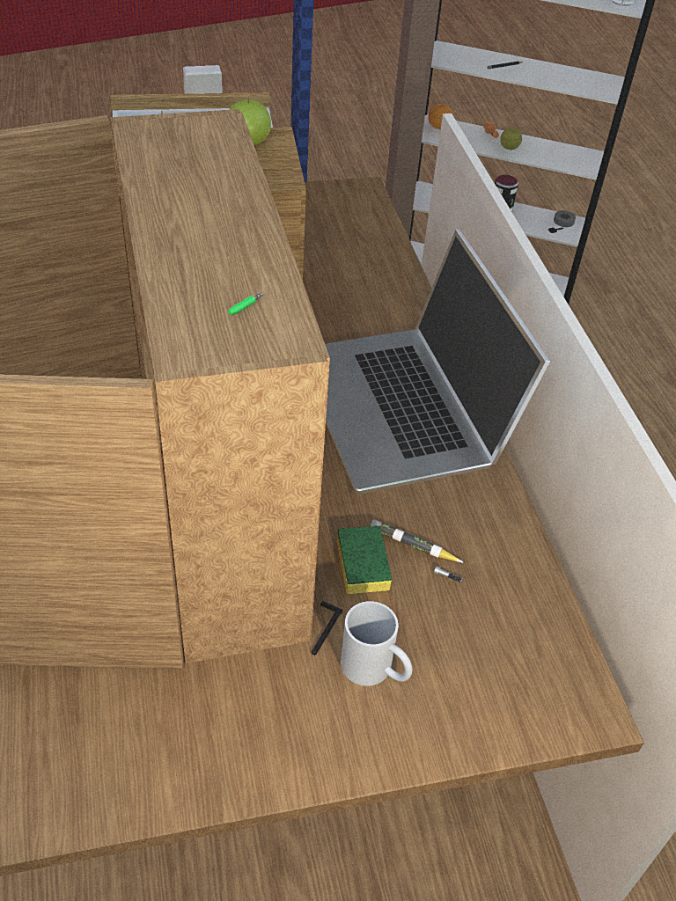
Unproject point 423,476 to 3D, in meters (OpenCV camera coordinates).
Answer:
(0.137, 0.041, 1.551)

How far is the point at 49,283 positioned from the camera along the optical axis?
142.0 centimetres

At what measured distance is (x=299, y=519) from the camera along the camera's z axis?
1.144 m

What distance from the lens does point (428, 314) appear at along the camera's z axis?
1.761 m

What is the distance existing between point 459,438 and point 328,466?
226 millimetres

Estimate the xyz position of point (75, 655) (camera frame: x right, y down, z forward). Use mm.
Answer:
(-344, 269, 1273)

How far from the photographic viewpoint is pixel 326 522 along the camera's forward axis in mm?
1490

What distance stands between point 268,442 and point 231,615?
315 millimetres

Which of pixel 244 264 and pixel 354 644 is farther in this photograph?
pixel 354 644

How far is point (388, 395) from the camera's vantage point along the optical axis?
5.499ft

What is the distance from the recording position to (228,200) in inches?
45.89

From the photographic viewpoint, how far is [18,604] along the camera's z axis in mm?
1188

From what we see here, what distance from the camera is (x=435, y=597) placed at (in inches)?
55.33

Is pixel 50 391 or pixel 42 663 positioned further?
pixel 42 663

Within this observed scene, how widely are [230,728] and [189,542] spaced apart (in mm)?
280

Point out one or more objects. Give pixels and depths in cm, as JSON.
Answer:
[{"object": "hex key", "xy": [328, 626], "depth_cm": 135.3}, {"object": "sponge", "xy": [363, 560], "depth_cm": 140.6}]

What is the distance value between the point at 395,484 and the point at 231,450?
55.1 centimetres

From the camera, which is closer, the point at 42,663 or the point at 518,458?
the point at 42,663
